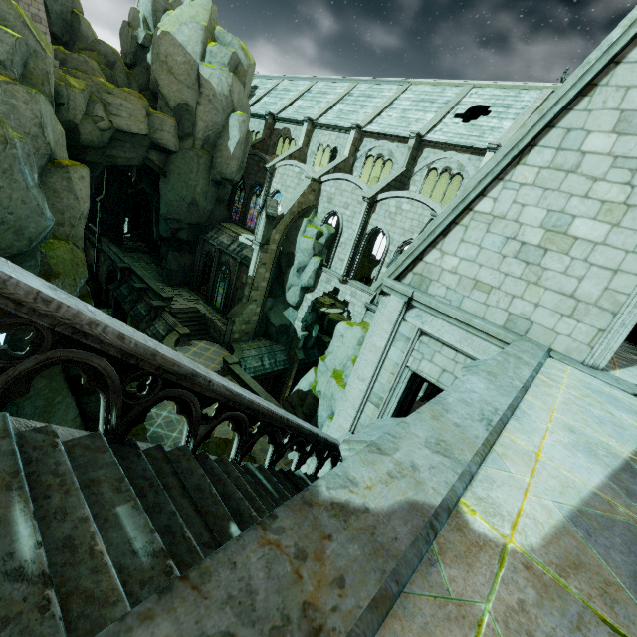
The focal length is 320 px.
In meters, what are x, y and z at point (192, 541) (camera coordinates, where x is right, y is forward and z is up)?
(-1.02, 2.57, -1.80)

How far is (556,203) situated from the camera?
5.80 m

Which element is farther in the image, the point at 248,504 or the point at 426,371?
the point at 426,371

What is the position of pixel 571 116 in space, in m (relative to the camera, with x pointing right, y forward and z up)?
(4.44, 5.58, 3.53)

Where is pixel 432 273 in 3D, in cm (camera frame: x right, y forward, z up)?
(263, 736, 105)

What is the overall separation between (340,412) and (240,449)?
473 cm

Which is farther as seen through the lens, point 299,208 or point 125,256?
point 125,256

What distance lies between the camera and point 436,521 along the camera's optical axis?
1.56 metres

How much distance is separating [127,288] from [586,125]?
3579 cm

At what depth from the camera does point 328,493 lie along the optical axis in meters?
1.52

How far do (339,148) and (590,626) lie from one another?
32.4 m

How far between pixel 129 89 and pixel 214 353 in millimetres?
21999

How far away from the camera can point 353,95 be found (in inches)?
1240

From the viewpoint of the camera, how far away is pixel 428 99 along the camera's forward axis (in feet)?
88.6

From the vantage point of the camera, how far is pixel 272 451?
5641 millimetres

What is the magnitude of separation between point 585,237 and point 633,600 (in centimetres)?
578

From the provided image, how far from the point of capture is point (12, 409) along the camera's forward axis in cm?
1201

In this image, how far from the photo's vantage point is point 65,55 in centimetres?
2166

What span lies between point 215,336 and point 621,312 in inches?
1076

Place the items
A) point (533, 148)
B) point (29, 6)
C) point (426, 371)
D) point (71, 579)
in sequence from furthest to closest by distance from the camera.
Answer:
point (29, 6)
point (426, 371)
point (533, 148)
point (71, 579)

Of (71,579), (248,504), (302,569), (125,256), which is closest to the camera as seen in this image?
(302,569)

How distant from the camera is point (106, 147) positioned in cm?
2403

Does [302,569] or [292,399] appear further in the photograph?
[292,399]
